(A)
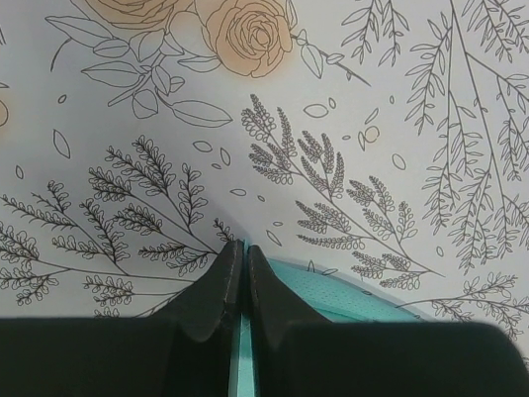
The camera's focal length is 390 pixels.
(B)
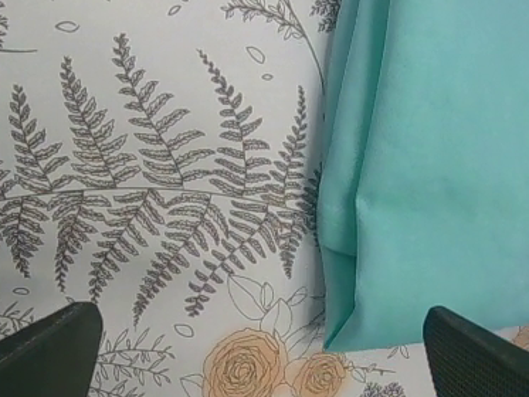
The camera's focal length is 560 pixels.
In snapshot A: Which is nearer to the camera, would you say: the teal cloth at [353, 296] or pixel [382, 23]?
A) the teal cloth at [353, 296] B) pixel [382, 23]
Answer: B
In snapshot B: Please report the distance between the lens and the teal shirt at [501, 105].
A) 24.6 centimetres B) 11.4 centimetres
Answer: A
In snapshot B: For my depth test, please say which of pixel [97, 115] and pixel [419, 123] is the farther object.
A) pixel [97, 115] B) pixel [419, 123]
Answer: B
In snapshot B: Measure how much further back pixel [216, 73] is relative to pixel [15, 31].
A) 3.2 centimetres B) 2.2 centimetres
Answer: A
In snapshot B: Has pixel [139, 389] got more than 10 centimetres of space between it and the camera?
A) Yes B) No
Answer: A
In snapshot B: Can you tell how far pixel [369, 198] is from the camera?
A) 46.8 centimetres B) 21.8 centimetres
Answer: B
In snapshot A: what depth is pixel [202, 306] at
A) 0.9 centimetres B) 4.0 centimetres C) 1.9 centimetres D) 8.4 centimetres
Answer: D
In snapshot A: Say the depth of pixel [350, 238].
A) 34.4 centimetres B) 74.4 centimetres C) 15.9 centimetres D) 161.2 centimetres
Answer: C
